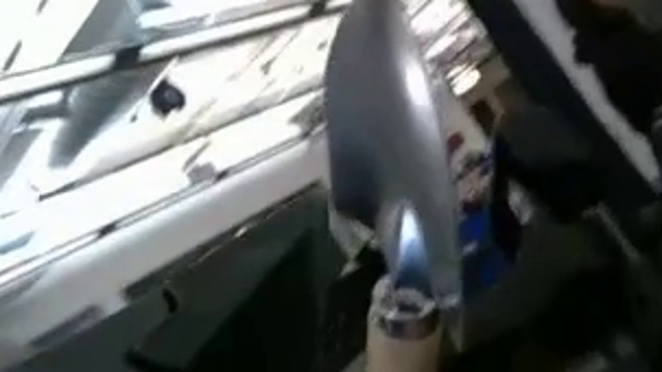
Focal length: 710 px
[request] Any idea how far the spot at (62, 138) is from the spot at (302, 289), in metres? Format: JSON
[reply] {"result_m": 4.68}
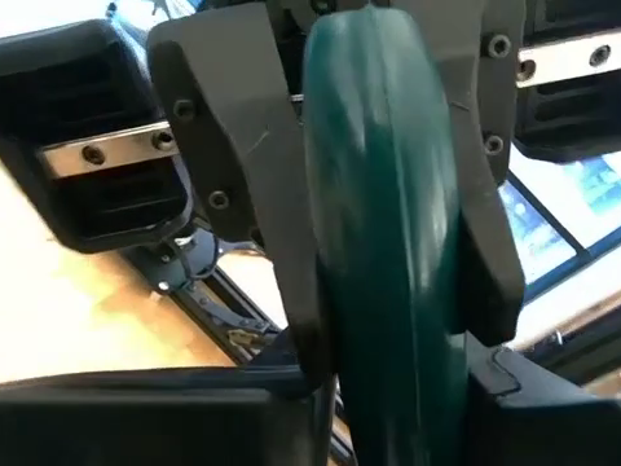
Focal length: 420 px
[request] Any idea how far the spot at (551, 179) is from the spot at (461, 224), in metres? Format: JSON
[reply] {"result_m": 3.44}
